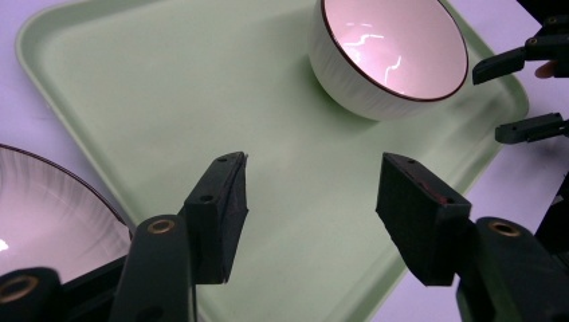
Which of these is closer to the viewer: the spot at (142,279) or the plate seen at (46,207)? the spot at (142,279)
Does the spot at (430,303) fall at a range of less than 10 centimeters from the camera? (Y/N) N
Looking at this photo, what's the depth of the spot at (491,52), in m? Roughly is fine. approx. 0.31 meters
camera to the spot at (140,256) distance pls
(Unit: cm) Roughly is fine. approx. 6 centimeters
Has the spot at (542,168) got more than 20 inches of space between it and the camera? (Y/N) N
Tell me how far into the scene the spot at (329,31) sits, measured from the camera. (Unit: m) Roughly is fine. approx. 0.17 meters
